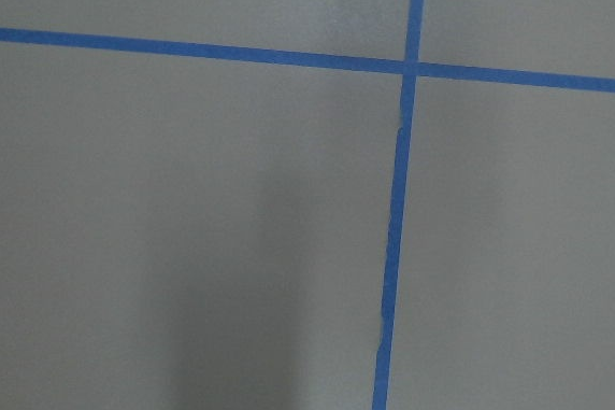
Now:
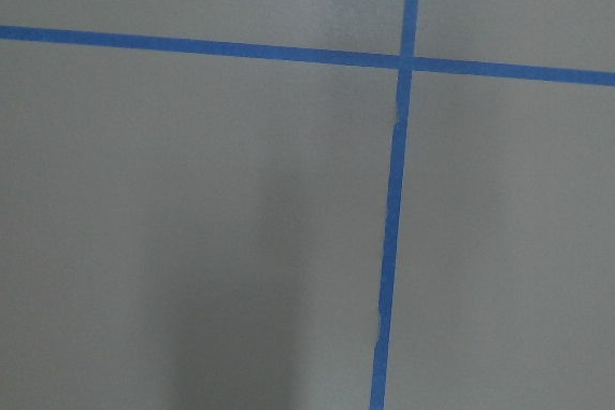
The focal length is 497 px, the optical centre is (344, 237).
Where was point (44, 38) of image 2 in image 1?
[49, 40]
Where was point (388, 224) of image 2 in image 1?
[391, 229]
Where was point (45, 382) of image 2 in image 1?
[49, 384]
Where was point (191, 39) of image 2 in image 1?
[196, 43]
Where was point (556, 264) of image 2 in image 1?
[558, 270]
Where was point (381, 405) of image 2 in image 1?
[383, 409]
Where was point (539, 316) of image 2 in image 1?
[540, 322]
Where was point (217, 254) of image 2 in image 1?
[221, 258]
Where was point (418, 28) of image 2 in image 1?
[423, 34]
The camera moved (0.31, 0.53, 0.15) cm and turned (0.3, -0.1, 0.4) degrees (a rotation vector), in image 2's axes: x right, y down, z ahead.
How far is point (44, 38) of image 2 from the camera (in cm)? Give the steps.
In image 1: (49, 40)
Lens distortion: small
Corrected for the turn = (49, 40) rotated by (-0.3, 0.1, -0.4) degrees = (49, 45)
Shift in y = 45 - 38 = 7 px, too small to triangulate
Depth ≈ 36.9 cm
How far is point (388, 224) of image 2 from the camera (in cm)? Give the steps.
In image 1: (391, 229)
Lens distortion: small
Corrected for the turn = (391, 229) rotated by (-0.3, 0.1, -0.4) degrees = (392, 231)
Shift in y = 231 - 224 = 7 px, too small to triangulate
Depth ≈ 36.0 cm
